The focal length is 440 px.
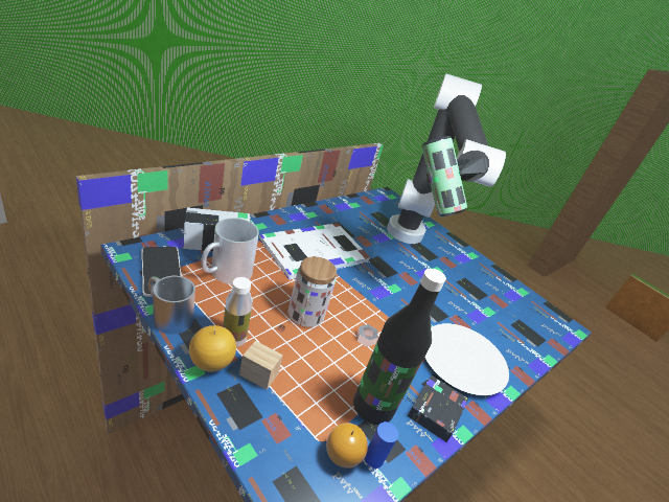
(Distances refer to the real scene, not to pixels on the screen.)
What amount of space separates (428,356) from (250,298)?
37.7 cm

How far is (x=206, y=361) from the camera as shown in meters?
0.71

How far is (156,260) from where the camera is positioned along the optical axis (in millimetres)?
930

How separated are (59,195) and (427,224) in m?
2.11

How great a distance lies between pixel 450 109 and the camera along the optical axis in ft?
3.42

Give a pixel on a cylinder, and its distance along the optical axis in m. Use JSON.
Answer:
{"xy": [381, 445], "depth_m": 0.648}

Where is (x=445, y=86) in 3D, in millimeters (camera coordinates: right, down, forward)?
(262, -387, 1034)

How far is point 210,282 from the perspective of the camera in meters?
0.93

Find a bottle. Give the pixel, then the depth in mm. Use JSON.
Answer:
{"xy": [398, 354], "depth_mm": 646}

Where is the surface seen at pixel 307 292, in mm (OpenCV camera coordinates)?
(-50, 78, 830)

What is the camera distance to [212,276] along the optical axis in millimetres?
944

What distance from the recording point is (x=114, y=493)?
52.11 inches

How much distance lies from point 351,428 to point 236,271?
41.1cm

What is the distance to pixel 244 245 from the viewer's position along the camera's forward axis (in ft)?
2.90

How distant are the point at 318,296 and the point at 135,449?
1.03 metres

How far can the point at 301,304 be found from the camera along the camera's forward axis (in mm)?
852

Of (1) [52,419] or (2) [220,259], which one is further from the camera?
(1) [52,419]

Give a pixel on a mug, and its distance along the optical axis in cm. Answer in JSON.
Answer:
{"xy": [230, 252], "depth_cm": 88.8}

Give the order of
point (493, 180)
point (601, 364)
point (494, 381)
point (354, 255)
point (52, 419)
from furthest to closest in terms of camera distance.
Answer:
point (601, 364) → point (52, 419) → point (354, 255) → point (493, 180) → point (494, 381)

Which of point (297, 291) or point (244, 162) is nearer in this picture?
point (297, 291)
